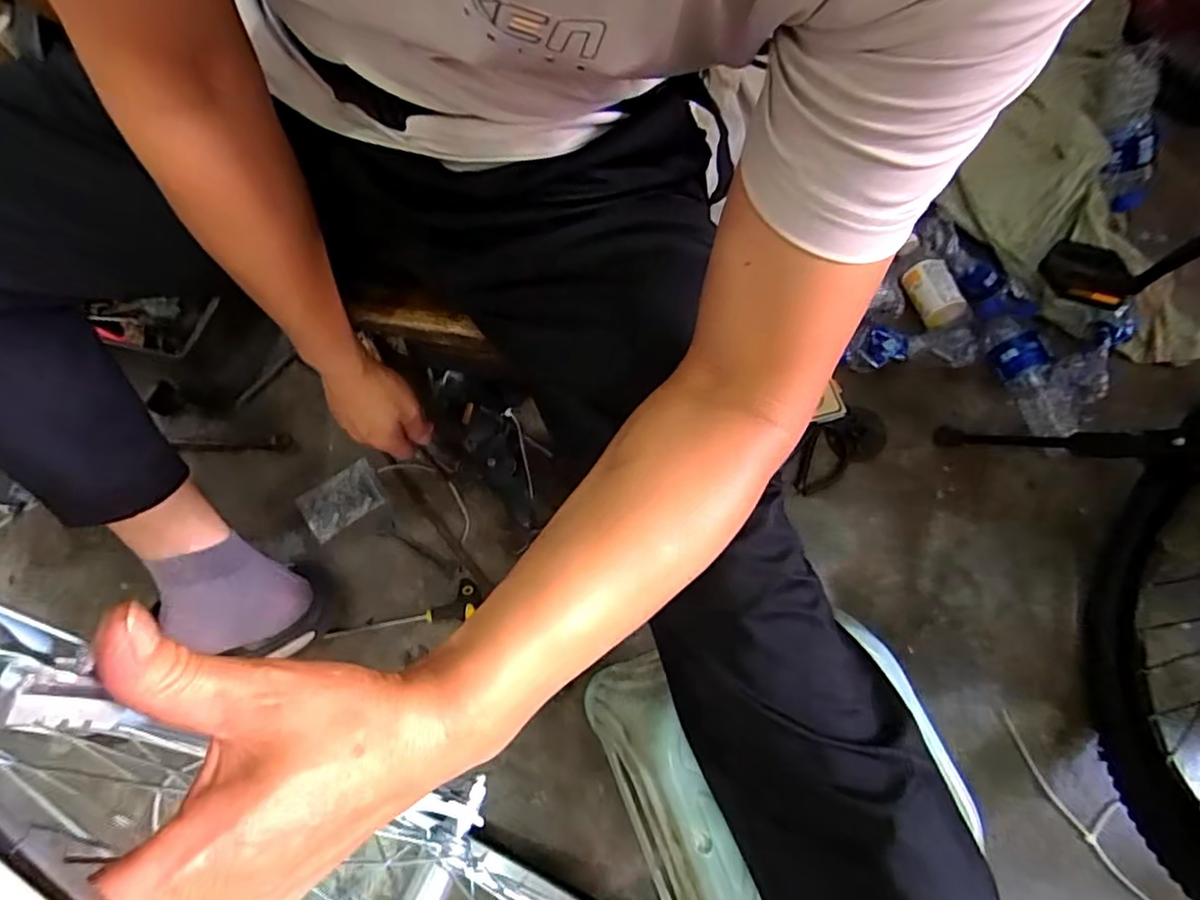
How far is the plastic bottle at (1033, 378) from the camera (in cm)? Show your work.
Endpoints: (999, 319), (1062, 436)
Real size ≈ 17.6 cm
Size in the image = sqrt((1062 - 999)^2 + (436 - 319)^2) = 133 px
Focal length ≈ 600 px
Depth = focal length * real size / size in the image = 600 * 17.6 / 133 = 79.4 cm
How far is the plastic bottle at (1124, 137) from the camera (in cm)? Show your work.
Endpoints: (1126, 42), (1124, 213)
Real size ≈ 24.4 cm
Size in the image = sqrt((1126 - 1124)^2 + (213 - 42)^2) = 171 px
Depth = focal length * real size / size in the image = 600 * 24.4 / 171 = 85.6 cm
